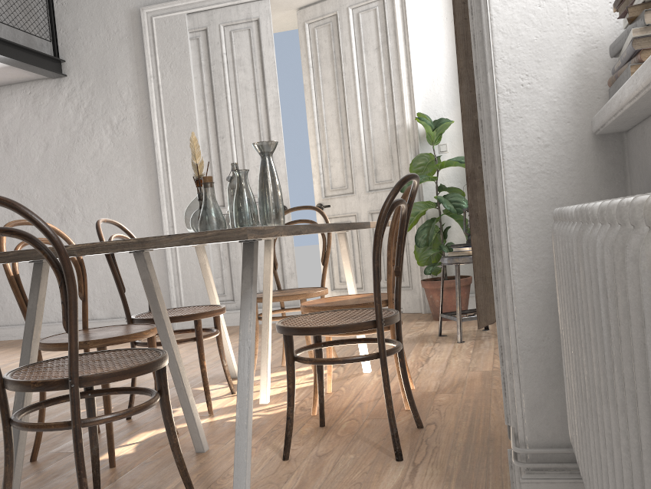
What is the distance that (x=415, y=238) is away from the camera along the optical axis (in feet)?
16.9

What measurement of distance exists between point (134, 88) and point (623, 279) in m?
6.17

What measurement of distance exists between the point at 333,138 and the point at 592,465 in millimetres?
5319

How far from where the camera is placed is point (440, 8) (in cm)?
555

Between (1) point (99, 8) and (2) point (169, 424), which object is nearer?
(2) point (169, 424)

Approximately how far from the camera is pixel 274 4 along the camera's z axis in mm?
6136

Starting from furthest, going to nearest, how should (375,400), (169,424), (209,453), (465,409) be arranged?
(375,400)
(465,409)
(209,453)
(169,424)

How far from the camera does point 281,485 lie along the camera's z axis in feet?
6.72

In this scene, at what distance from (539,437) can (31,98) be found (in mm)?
6238

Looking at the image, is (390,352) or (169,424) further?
(390,352)

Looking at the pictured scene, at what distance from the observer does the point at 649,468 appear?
1.87 ft

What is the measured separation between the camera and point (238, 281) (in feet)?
20.0

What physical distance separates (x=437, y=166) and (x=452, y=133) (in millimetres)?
516

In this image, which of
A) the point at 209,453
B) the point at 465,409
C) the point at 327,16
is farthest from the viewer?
the point at 327,16

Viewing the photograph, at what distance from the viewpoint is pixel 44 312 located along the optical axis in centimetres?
661

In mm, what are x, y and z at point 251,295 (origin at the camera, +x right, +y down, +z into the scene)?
(-220, 152, 2007)

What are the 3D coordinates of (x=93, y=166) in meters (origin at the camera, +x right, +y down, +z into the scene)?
(-2.18, -0.73, 6.41)

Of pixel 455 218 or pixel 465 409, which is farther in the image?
pixel 455 218

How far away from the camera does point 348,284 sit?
11.0 ft

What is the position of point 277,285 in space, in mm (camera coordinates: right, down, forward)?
(-273, 233, 3898)

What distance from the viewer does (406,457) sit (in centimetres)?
219

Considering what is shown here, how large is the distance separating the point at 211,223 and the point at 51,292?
4.77 m

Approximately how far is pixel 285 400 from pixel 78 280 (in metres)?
1.06
